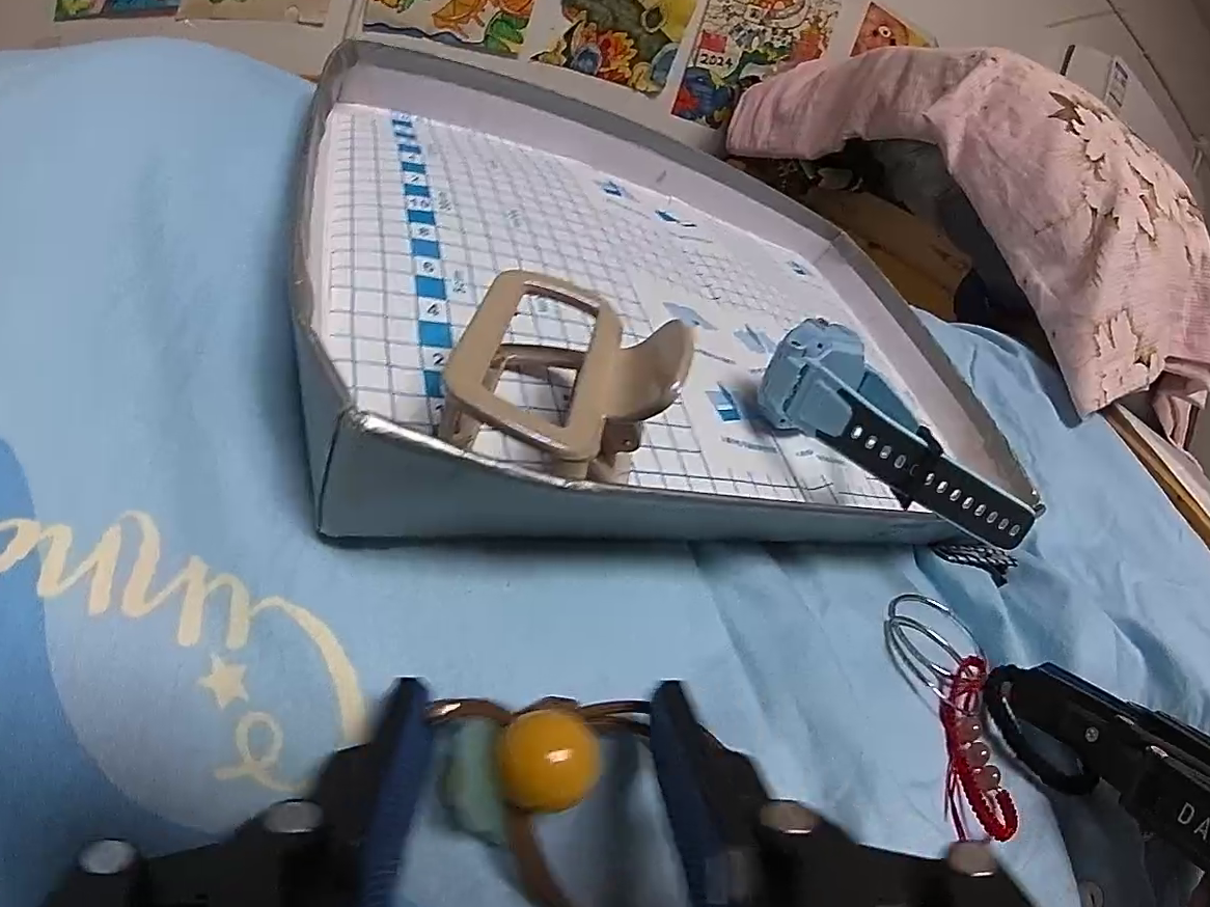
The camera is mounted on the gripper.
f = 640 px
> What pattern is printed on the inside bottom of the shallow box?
A grid of blue lines
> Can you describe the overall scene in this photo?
A robot gripper or hand-held gripper is over a light blue bedsheet, near a shallow box holding a beige claw hair clip and a blue watch. Silver rings and a red braided cord with beads lie to the right. Colourful pictures hang on the wall behind, and a pink cloth with a leaf design is draped over something at the upper right.
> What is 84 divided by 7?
12
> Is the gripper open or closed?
Open
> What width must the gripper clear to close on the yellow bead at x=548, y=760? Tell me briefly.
1.8 cm
